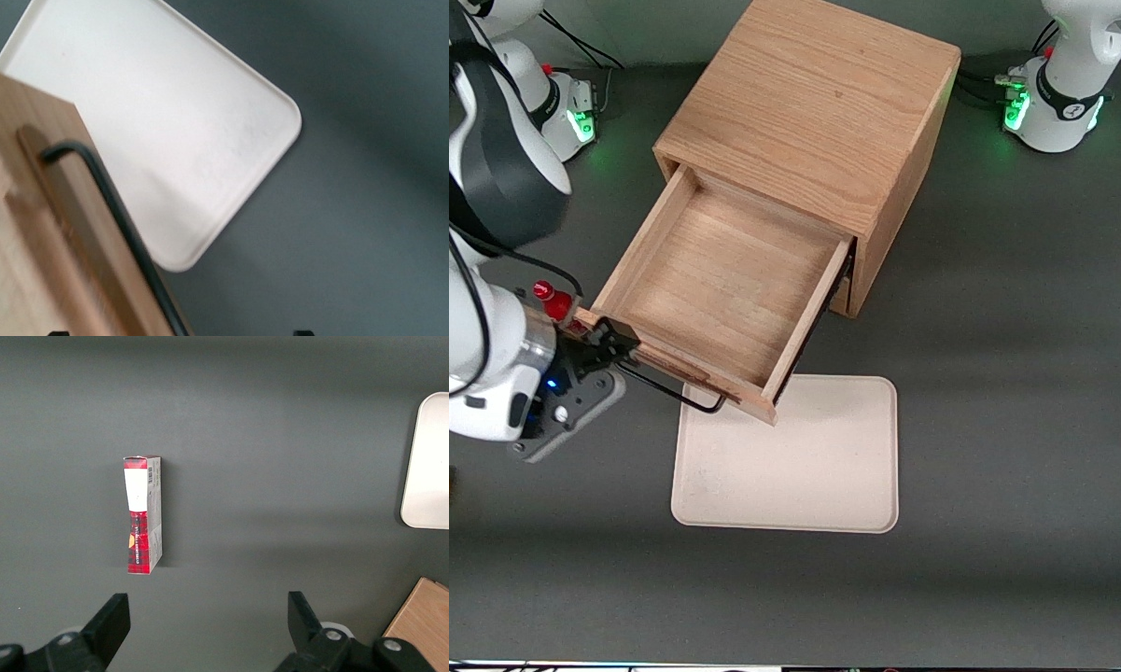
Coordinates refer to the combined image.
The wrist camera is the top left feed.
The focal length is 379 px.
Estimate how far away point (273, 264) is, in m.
0.489
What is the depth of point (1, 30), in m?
0.509
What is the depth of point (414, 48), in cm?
43.1
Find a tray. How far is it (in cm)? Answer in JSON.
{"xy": [168, 121], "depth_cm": 48.9}
